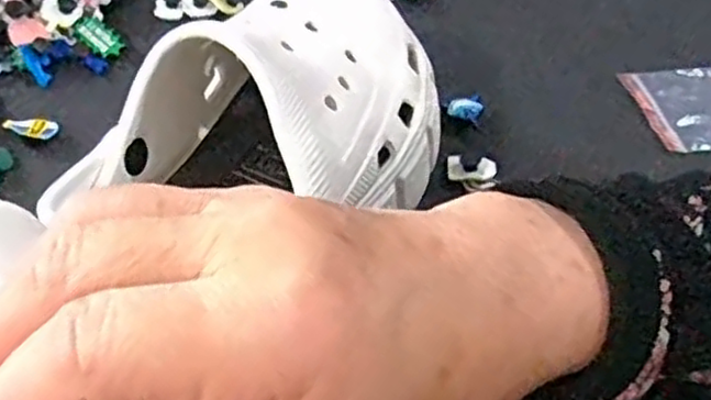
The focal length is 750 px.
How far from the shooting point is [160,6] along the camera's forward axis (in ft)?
1.587

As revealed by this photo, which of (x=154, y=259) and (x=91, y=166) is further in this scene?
(x=91, y=166)

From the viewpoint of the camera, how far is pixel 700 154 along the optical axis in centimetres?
44.8

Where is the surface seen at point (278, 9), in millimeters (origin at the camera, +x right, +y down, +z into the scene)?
(-37, -92, 354)

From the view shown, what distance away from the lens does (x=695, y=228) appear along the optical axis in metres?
0.239

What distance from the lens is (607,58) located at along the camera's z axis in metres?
0.700

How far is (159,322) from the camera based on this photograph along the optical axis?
13.9 centimetres

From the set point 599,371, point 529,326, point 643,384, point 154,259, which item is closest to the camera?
point 154,259

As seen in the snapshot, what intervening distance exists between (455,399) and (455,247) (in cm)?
3.8

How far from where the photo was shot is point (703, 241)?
0.238 meters

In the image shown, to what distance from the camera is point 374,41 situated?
1.185 ft

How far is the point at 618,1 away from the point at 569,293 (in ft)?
1.777

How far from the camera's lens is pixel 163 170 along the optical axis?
334 millimetres

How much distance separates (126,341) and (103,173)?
16.0 cm

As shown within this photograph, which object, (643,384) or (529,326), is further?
(643,384)

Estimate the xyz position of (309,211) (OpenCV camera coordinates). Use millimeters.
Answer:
(-10, 2, 159)

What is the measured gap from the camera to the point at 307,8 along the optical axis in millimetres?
358

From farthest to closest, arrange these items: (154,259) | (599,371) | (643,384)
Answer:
(599,371)
(643,384)
(154,259)

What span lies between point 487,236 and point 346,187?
0.331 ft

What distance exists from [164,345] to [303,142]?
0.155 meters

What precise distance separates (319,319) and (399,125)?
20.9cm

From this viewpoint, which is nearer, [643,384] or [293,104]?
[643,384]

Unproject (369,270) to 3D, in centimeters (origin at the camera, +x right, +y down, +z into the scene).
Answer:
(0.3, 1.4, 15.7)
